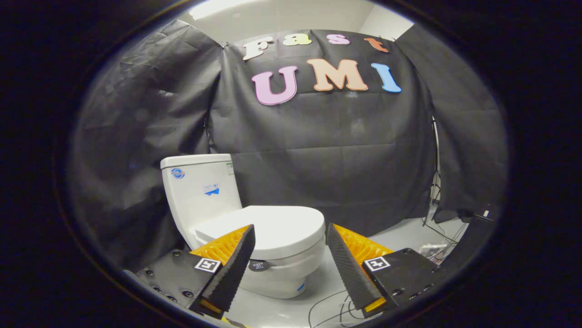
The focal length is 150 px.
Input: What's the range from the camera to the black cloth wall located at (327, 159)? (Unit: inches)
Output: Around 31.8 inches.
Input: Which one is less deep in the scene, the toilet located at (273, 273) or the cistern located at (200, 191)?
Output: The toilet, it seems.
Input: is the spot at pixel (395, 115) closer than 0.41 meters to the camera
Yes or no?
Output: No.
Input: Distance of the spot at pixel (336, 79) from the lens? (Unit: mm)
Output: The camera is 703 millimeters from the spot at pixel (336, 79).
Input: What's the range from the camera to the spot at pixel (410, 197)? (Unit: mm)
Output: 769 millimeters or so.
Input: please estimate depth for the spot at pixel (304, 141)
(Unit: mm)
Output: Depth: 817 millimeters.
